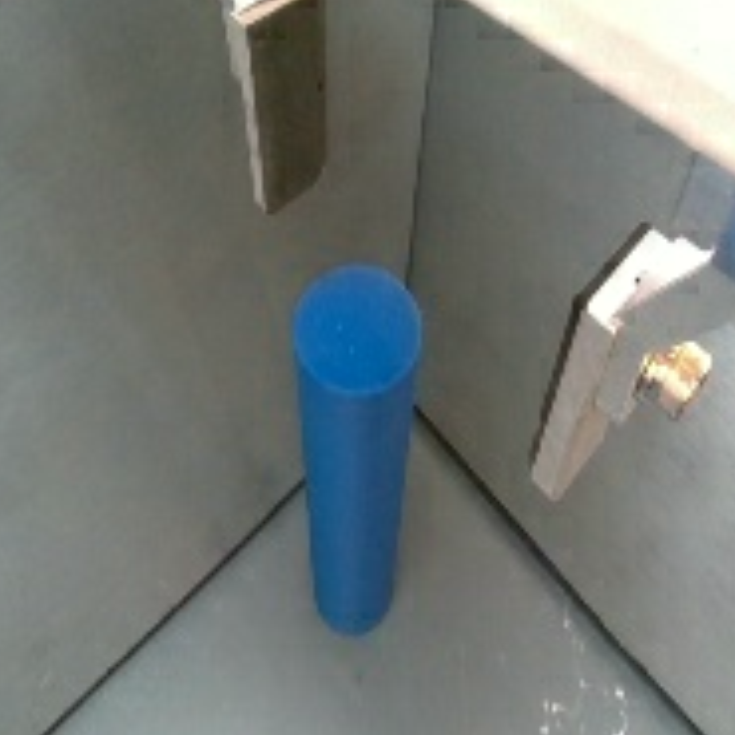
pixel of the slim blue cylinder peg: (359,450)
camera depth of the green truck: Not in the image.
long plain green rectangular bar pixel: Long plain green rectangular bar not found.
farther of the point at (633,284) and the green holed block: Can't see any green holed block.
